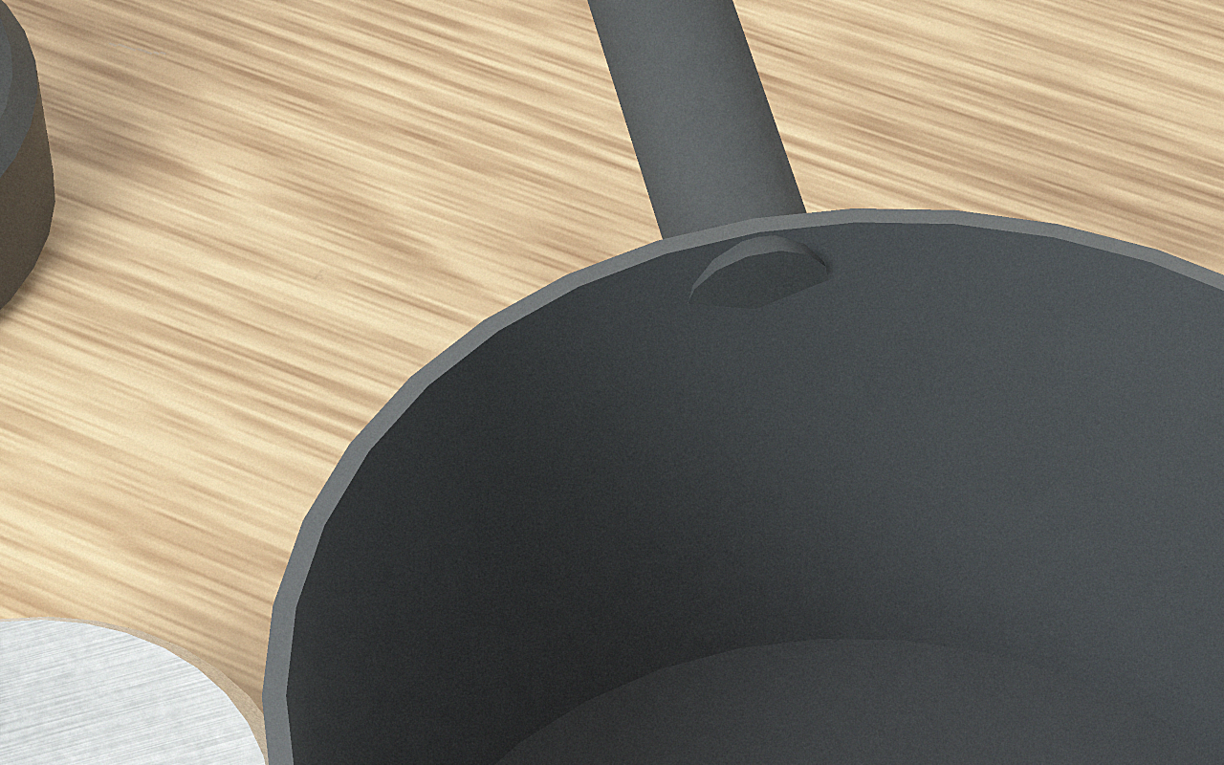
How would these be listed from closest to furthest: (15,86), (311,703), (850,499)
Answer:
(311,703), (850,499), (15,86)

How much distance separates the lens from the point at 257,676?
0.50 m

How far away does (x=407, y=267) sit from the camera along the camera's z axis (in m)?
0.57

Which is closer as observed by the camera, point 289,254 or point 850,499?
point 850,499

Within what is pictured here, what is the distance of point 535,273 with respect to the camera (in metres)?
0.57

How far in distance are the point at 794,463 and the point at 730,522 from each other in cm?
1.5

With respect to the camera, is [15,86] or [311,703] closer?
[311,703]

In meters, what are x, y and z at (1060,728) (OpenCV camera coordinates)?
(0.072, 0.056, 0.489)

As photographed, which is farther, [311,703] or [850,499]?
[850,499]

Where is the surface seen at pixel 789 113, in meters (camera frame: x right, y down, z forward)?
(0.035, -0.053, 0.601)

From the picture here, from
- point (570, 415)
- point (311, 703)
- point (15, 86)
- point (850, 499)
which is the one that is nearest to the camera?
point (311, 703)

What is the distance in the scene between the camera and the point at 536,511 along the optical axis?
1.484 ft

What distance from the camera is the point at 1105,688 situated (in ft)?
1.62

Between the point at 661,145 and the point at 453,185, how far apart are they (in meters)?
0.14

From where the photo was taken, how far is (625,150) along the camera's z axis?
59.3 centimetres

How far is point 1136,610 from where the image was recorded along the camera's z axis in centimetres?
47.8

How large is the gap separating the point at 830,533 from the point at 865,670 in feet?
0.09

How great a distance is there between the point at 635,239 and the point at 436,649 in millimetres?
146

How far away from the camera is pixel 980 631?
0.50 meters

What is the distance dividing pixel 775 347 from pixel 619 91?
47 millimetres

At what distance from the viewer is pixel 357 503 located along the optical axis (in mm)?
406

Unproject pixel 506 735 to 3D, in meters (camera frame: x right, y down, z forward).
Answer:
(-0.017, 0.056, 0.481)

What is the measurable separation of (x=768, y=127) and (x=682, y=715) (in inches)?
3.93
